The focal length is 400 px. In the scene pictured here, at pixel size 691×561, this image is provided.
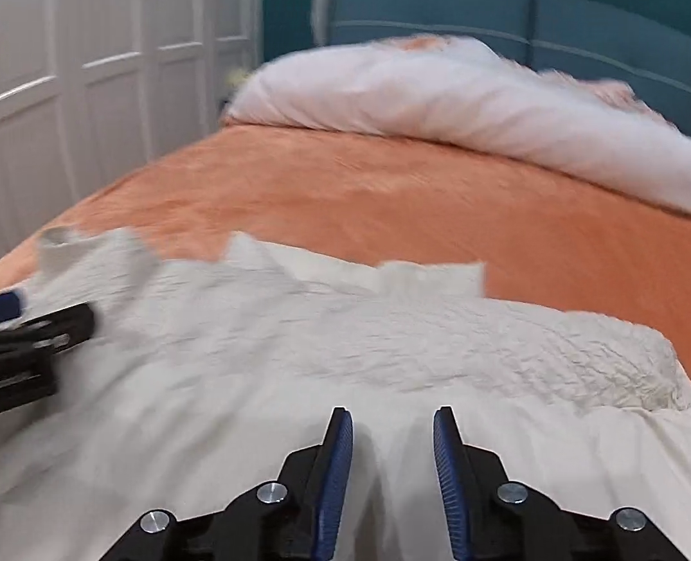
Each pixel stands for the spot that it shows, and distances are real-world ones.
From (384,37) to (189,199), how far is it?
1.413m

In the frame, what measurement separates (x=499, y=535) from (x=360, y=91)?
3.069 ft

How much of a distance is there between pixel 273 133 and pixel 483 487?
1028mm

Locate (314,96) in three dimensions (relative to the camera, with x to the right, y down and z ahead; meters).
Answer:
(-0.085, -0.456, 0.902)

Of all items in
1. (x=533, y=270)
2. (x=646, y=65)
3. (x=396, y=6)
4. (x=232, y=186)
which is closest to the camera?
(x=533, y=270)

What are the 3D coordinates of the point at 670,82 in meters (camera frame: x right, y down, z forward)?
(1.333, -0.908, 1.095)

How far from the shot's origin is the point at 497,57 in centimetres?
115.0

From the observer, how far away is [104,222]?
0.551 meters

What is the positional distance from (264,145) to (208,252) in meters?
0.504

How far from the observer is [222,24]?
1.687 meters

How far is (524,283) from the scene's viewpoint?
388 millimetres

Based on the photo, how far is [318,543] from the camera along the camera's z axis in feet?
0.206

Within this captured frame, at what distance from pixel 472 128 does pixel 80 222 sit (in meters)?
0.778

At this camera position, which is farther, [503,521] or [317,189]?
[317,189]

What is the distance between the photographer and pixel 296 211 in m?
0.546

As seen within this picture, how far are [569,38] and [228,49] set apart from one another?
165.2cm

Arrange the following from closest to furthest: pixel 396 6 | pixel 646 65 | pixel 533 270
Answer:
1. pixel 533 270
2. pixel 646 65
3. pixel 396 6

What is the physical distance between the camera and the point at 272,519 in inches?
2.68

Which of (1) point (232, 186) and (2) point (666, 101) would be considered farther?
(2) point (666, 101)

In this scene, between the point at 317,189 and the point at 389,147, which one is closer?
the point at 317,189

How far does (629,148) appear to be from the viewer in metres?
0.613

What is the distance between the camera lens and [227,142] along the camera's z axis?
3.025 feet

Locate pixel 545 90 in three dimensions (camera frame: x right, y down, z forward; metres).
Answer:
(0.423, -0.432, 0.719)
